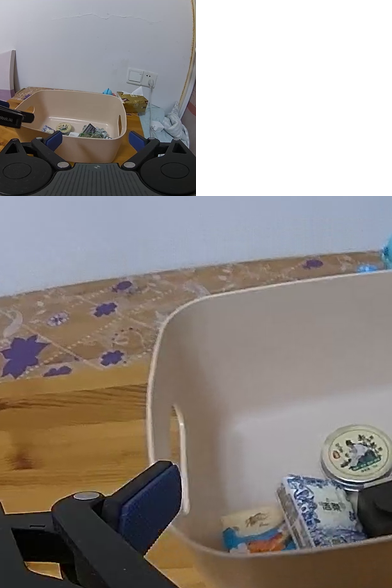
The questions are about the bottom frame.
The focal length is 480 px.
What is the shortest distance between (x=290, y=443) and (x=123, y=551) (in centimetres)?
29.7

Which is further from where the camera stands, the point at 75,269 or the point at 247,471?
the point at 75,269

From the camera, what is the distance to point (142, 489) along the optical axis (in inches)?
4.87

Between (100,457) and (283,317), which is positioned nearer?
(283,317)

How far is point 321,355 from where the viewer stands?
0.354 metres

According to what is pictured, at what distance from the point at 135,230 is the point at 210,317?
316 millimetres

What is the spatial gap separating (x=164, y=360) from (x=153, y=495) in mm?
171

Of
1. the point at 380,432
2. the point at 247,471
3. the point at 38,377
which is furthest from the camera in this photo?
the point at 38,377

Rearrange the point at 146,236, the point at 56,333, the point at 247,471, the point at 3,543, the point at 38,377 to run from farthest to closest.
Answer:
the point at 146,236, the point at 56,333, the point at 38,377, the point at 247,471, the point at 3,543

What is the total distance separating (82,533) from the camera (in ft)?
0.291

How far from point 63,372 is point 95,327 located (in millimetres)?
79

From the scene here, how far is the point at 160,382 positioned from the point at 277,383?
0.125m

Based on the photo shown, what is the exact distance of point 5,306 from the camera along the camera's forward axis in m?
0.628

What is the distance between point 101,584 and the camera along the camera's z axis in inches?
3.01

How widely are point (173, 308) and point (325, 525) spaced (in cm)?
35.0

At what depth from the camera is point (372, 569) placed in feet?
0.602

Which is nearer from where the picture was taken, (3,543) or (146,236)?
(3,543)

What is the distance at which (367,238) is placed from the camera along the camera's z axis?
1.907 feet

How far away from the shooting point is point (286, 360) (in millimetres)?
357

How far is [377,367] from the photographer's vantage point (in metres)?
0.362

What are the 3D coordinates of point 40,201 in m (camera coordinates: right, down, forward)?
(-0.212, -0.236, 0.565)

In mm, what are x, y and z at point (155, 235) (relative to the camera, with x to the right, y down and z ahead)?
(-57, -198, 594)

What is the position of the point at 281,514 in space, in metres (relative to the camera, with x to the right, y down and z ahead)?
(0.052, 0.078, 0.294)
